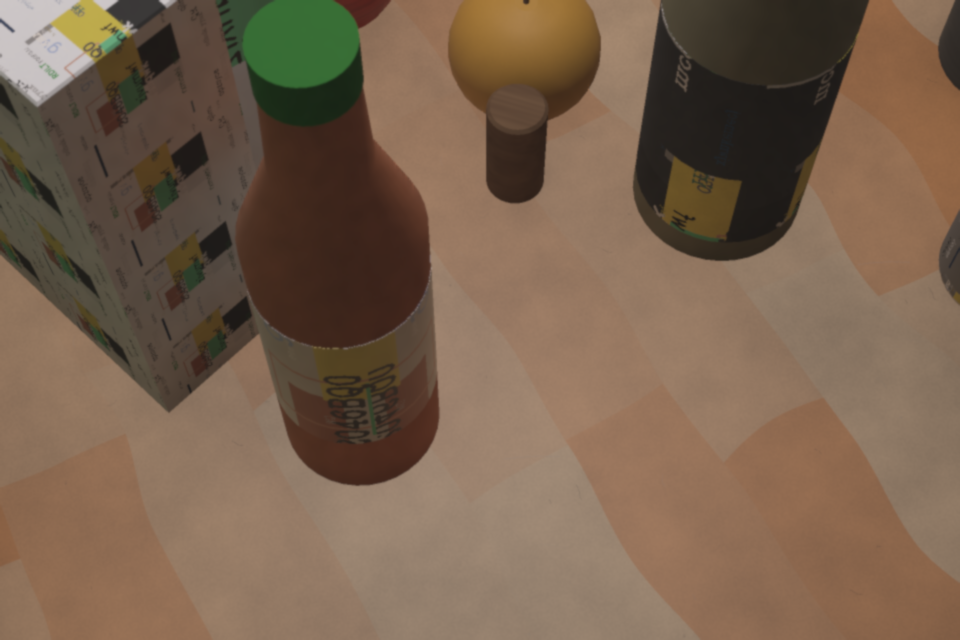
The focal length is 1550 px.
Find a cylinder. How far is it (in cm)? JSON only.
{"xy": [516, 142], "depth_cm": 60.6}
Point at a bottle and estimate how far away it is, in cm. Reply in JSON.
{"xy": [335, 255], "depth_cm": 45.1}
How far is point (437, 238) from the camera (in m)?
0.639
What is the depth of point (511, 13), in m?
0.620
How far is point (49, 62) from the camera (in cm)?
42.9
